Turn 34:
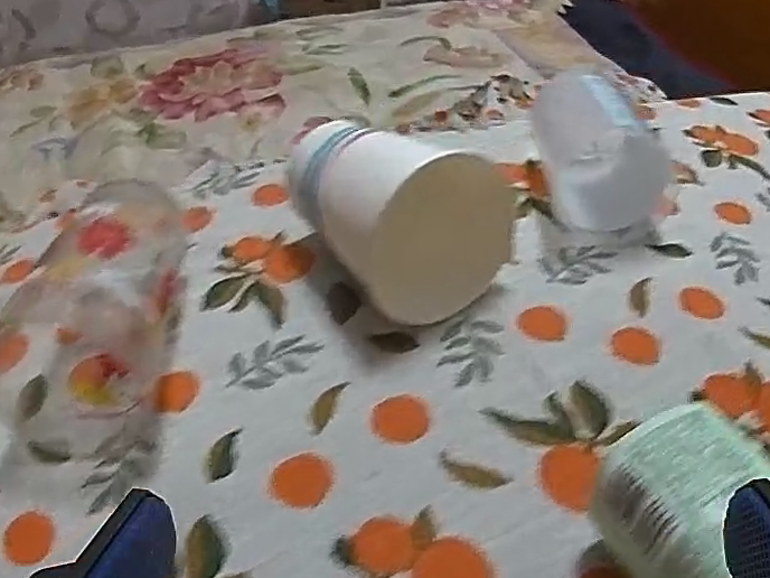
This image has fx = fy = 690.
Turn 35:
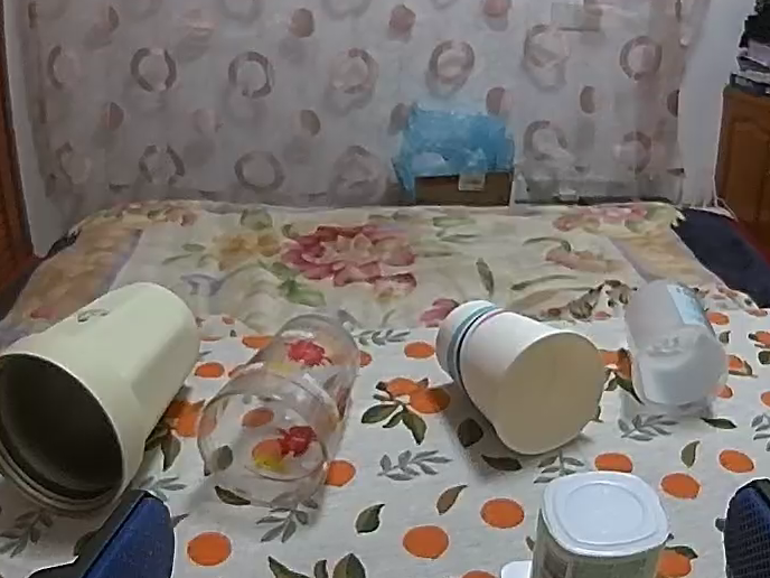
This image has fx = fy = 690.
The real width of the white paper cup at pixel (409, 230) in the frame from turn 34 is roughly 6.5cm.
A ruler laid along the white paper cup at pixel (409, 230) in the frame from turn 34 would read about 9.3cm.
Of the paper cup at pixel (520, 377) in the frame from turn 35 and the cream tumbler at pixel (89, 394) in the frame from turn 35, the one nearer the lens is the cream tumbler.
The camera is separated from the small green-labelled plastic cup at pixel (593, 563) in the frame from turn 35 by 22.2cm.
